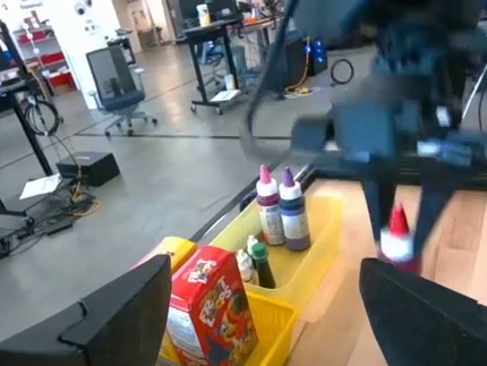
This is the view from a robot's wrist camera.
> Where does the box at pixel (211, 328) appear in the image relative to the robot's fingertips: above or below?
Below
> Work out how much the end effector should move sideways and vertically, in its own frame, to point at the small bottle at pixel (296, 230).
Right: 7.3 centimetres and down: 14.3 centimetres
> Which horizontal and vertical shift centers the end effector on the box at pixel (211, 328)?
Left: 3.0 centimetres and down: 15.0 centimetres
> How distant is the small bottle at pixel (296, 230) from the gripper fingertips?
Around 39.2 centimetres
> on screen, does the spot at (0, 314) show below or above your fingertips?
Below
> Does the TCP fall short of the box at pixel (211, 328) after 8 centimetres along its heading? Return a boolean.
True
